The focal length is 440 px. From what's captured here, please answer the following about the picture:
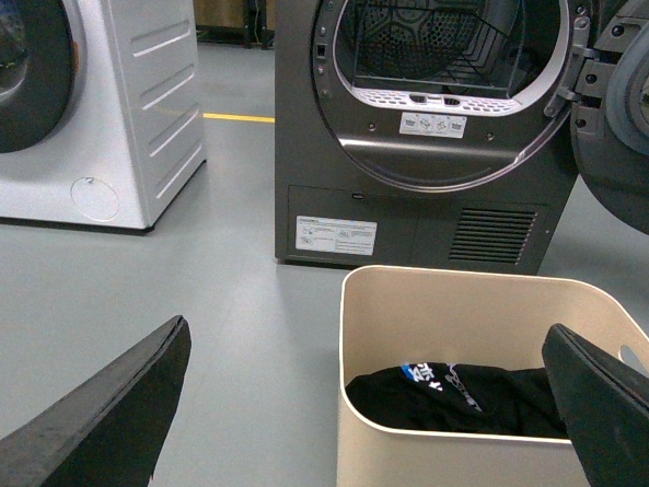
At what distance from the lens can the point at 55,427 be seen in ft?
0.209

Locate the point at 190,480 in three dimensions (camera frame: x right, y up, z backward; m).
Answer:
(-0.175, -0.312, -0.561)

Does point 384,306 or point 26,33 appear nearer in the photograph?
point 384,306

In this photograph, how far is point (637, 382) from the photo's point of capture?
0.077 meters

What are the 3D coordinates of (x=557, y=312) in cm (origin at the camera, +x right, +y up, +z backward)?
(32.9, -9.7, -61.1)

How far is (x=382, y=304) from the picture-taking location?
627 mm

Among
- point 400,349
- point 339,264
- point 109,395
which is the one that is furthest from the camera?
point 339,264

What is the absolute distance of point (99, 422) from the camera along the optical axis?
2.55 inches

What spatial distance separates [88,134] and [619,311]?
3.401ft

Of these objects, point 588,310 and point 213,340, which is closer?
point 588,310

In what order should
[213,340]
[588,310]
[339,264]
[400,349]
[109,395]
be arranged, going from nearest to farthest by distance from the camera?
[109,395], [588,310], [400,349], [213,340], [339,264]

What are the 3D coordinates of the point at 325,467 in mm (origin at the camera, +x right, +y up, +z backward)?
(1, -302, -578)

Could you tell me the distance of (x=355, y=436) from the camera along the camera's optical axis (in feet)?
1.369

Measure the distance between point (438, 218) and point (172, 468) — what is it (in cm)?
67.3

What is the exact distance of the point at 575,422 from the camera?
8.8 cm

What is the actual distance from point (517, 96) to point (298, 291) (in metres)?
0.599

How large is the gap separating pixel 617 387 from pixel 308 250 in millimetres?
929

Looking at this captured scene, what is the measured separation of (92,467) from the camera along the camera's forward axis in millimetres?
64

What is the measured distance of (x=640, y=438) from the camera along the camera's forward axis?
72 millimetres

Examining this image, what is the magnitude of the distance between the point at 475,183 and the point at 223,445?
0.656m

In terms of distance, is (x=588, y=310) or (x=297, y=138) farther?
(x=297, y=138)

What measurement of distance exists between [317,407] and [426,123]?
55.1 cm

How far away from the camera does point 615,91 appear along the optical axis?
28.15 inches
